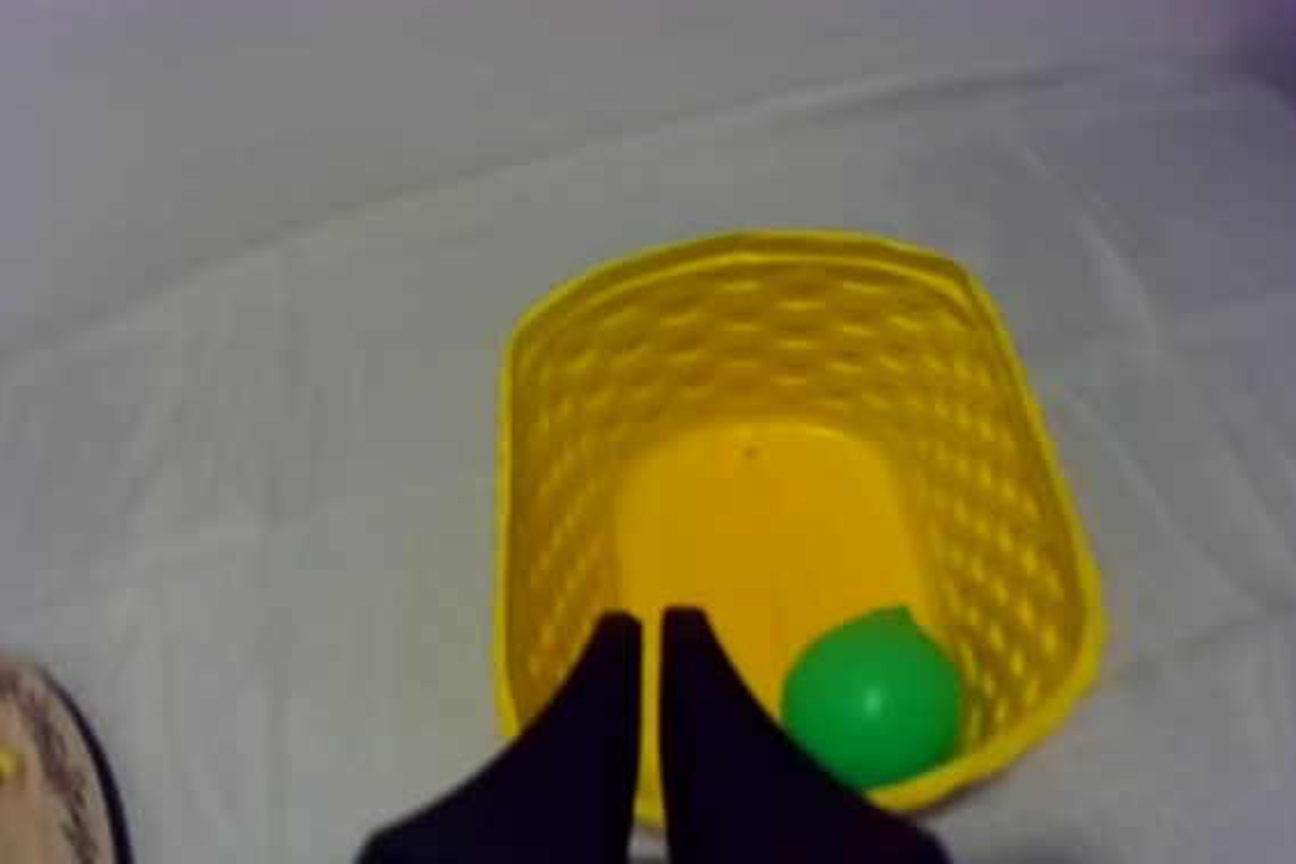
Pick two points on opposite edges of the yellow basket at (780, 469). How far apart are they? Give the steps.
Real size ≈ 17.4 cm
Edge pixels: (499, 541), (1073, 505)
Size in the image = sqrt((1073 - 499)^2 + (541 - 505)^2) = 575 px
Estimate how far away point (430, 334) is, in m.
0.448
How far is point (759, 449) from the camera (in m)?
0.382
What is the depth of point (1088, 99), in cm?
52.5
